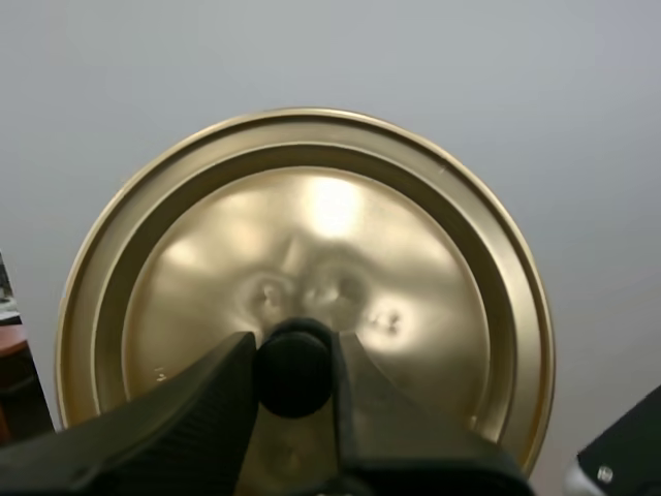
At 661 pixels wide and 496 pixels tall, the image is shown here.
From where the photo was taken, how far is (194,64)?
1.446 ft

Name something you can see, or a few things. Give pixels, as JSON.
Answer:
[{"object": "gold lid", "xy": [309, 270]}]

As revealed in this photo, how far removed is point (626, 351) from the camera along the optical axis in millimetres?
467

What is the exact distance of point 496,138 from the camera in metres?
0.43

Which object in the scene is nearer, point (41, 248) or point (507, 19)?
point (507, 19)

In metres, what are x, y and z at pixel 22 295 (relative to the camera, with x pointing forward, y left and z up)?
(0.501, 0.398, -0.060)

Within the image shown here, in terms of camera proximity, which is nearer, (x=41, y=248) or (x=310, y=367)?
(x=310, y=367)

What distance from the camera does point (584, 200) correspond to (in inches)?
17.19

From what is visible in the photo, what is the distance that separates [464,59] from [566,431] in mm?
458

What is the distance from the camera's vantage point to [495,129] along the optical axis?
432mm

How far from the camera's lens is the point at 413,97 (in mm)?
432

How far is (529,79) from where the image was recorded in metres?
0.42

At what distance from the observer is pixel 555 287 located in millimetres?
457

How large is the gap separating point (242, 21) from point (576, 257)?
45.2cm

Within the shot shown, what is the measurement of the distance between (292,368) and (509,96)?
412 mm

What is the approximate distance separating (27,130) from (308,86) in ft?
1.09

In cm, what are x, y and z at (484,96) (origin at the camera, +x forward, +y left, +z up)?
(42.7, -15.7, 16.1)

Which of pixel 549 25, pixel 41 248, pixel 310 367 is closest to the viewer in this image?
pixel 310 367
